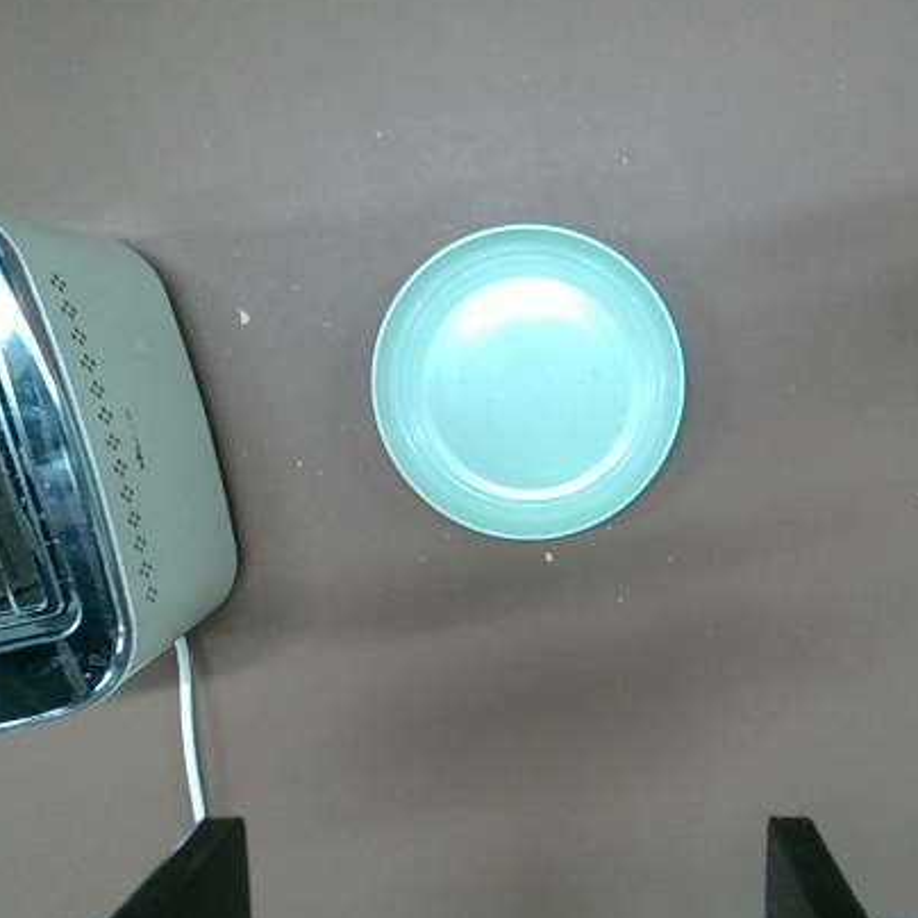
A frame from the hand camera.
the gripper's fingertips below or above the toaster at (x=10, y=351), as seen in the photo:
Below
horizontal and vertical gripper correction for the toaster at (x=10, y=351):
Left by 0.24 m; up by 0.11 m
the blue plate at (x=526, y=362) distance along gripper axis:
0.42 m
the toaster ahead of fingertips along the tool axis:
0.24 m
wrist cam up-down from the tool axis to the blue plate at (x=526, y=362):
Up by 0.12 m
